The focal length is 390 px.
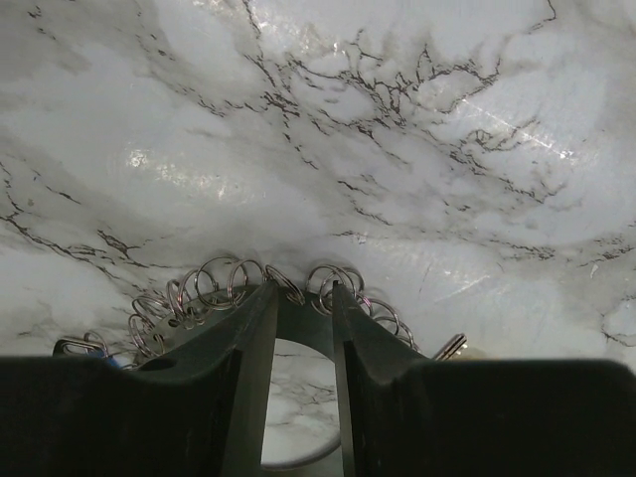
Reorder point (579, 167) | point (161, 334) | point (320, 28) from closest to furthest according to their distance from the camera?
point (320, 28), point (579, 167), point (161, 334)

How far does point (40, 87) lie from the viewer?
0.469ft

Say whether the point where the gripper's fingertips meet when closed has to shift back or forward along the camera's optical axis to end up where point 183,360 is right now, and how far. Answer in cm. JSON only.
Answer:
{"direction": "back", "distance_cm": 7.3}

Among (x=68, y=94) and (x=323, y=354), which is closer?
(x=68, y=94)

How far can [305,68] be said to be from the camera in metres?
0.143

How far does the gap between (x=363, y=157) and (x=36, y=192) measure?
13.3cm

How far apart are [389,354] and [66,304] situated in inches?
6.32

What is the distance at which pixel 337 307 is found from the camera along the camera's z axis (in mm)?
121

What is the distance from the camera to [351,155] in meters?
0.155

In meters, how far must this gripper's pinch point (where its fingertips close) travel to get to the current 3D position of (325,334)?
0.038

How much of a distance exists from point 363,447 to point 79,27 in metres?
0.161

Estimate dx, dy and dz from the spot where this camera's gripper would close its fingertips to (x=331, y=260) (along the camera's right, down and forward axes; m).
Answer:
(0.011, -0.011, 0.022)

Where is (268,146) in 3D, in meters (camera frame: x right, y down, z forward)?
(-0.020, -0.038, 0.153)

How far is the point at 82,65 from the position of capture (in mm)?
141

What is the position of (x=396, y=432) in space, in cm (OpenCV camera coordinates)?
(0.8, 2.1, 4.3)

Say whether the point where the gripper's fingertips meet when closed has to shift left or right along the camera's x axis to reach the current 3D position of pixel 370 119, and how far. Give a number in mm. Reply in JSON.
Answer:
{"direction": "right", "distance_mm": 26}

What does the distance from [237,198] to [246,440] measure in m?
0.098

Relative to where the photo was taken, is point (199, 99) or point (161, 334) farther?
point (161, 334)

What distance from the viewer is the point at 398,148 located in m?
0.155

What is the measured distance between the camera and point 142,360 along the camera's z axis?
0.184 meters

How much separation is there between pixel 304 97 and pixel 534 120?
0.091 meters

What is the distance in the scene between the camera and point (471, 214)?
16.5cm

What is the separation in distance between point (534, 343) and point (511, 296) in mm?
31

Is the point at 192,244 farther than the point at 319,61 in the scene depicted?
Yes

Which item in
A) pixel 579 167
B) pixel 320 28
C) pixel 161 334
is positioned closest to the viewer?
pixel 320 28

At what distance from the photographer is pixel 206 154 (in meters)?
0.153

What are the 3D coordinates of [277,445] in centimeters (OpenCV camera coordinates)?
(-2.3, 10.9, 20.9)
